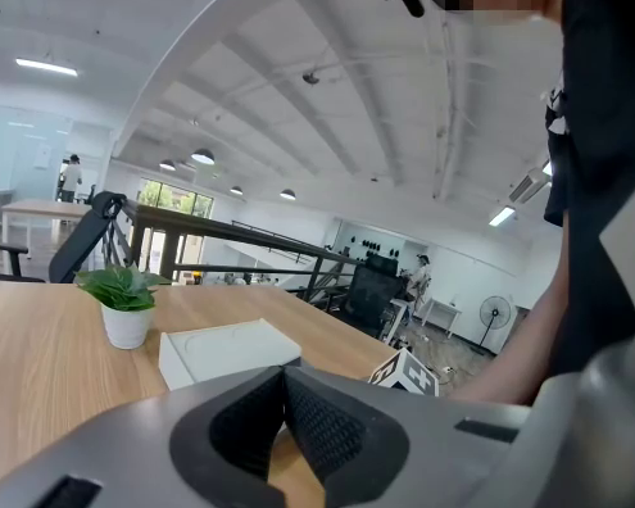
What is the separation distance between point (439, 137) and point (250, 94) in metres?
3.459

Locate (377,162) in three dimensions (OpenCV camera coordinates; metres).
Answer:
(1.553, -2.307, 4.732)

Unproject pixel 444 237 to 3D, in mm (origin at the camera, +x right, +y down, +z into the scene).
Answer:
(3393, -471, 4897)

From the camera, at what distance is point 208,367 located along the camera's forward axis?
237 mm

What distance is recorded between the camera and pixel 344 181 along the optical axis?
5.884 metres

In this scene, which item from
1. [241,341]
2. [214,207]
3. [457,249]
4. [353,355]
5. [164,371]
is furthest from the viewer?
[214,207]

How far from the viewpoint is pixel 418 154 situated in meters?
3.873

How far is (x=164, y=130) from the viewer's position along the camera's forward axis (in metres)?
3.951

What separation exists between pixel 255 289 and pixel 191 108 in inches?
191.88

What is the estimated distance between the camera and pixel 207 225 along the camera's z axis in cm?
80.9

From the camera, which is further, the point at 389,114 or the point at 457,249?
the point at 457,249

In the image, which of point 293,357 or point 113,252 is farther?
point 113,252

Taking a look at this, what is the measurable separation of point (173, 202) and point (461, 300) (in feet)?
28.004

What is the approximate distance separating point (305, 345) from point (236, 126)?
17.297ft

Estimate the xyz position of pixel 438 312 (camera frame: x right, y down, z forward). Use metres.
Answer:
(3.258, 1.472, 4.763)

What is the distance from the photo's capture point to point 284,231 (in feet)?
19.882

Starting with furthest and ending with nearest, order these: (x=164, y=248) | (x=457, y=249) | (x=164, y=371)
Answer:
(x=457, y=249)
(x=164, y=248)
(x=164, y=371)

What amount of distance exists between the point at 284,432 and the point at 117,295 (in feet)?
1.240

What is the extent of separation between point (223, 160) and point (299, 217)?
322.8 cm

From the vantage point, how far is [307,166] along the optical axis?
5.641 metres

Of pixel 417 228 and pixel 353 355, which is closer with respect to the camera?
pixel 353 355

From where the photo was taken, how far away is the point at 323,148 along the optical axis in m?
4.744

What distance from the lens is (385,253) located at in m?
5.542
